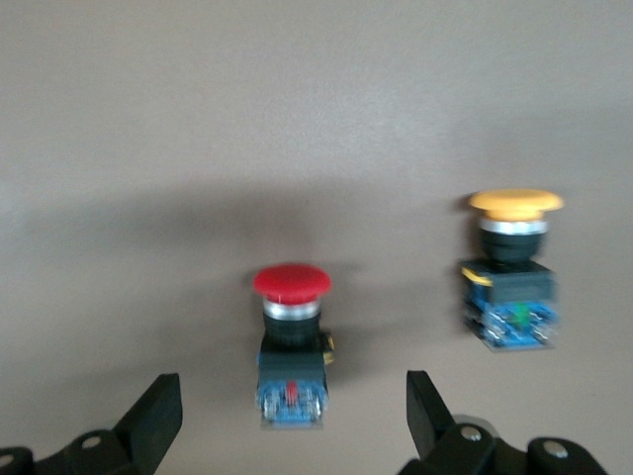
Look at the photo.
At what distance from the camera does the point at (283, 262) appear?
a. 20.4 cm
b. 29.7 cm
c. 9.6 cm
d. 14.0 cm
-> a
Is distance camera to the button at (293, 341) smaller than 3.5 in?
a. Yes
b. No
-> b
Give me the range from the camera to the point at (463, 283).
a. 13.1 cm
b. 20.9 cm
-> b
